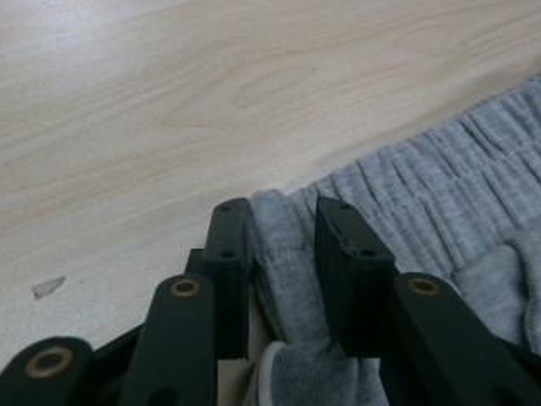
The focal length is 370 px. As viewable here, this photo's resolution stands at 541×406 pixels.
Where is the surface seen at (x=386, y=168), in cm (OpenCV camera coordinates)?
(3.7, -1.1, 12.0)

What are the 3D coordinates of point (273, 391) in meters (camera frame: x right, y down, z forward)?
(0.001, 0.044, 0.085)

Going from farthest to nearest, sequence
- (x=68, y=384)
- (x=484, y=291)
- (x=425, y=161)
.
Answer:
(x=425, y=161) > (x=484, y=291) > (x=68, y=384)

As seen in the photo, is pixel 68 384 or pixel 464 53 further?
pixel 464 53

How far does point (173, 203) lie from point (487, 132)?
115 mm

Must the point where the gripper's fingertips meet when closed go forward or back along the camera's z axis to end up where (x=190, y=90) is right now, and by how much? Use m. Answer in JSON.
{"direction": "forward", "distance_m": 0.019}

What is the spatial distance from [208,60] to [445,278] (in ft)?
0.362

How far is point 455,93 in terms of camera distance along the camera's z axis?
0.156 m

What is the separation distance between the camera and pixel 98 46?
133 millimetres

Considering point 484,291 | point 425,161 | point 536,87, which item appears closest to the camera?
point 484,291

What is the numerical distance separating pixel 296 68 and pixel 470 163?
0.072 metres

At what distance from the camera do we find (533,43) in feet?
0.576

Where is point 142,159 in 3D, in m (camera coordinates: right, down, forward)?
(-0.043, -0.014, 0.121)

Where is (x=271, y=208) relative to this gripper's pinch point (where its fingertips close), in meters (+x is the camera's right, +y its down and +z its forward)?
(-0.004, -0.006, -0.014)

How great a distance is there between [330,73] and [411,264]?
0.083 meters

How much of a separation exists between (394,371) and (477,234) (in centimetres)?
6.3

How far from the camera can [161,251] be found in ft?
0.365

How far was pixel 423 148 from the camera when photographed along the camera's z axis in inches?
5.05

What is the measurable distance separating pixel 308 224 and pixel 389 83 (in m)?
0.082

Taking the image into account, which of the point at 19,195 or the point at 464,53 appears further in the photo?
the point at 464,53

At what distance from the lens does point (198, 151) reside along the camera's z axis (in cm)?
12.5

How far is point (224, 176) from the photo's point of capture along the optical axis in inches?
4.87

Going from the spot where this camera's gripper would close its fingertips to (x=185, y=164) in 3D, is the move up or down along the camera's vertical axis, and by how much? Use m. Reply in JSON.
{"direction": "up", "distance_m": 0.020}

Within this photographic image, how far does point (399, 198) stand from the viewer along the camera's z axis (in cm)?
11.5

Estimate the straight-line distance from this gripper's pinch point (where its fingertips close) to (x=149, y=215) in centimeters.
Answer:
4.2

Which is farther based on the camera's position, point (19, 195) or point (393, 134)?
point (393, 134)

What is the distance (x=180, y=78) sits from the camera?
0.441 ft
